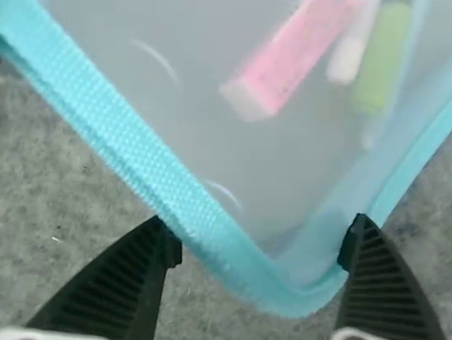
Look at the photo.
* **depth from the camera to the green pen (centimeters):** 17
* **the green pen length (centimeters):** 5
